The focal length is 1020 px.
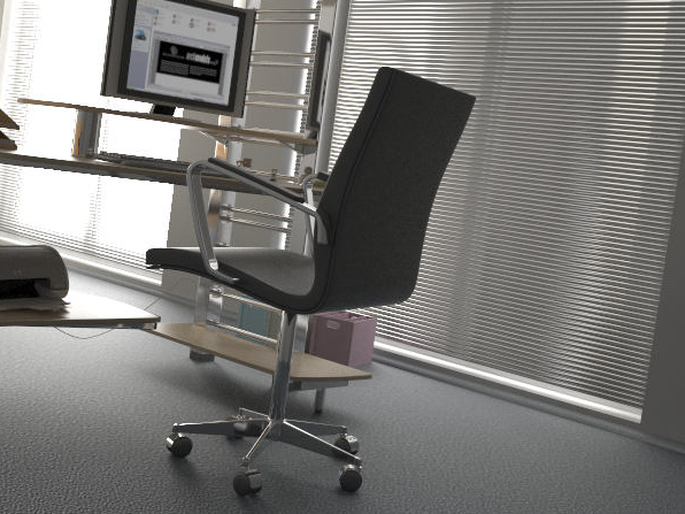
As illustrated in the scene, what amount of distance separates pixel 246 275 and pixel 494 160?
1.93 m

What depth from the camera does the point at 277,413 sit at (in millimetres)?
2702

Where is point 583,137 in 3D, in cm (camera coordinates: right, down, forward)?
(92, -46, 388)

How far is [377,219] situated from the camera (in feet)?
8.20

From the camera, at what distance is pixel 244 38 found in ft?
11.6

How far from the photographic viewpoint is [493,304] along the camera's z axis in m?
4.13

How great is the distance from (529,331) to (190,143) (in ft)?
7.33

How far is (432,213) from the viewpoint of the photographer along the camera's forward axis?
4.35 meters

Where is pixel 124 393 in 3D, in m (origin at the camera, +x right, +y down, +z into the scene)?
(-0.70, 0.44, 3.28)

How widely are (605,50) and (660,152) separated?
0.46m

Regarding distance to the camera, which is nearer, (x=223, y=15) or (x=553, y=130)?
(x=223, y=15)

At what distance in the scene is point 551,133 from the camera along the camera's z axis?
3.97 m

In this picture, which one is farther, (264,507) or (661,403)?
(661,403)

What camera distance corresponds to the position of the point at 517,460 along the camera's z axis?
3100 mm

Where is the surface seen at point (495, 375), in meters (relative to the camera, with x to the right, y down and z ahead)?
(0.63, 0.49, 4.18)

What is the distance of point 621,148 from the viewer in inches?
148

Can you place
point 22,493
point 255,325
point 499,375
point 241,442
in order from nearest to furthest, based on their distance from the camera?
point 22,493
point 241,442
point 499,375
point 255,325

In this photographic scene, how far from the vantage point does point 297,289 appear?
250cm

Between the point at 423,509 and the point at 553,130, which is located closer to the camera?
the point at 423,509

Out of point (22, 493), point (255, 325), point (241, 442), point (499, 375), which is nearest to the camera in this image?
point (22, 493)

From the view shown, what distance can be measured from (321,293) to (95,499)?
0.68 metres

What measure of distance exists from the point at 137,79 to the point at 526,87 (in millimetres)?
1588

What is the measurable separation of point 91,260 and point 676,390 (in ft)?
12.5
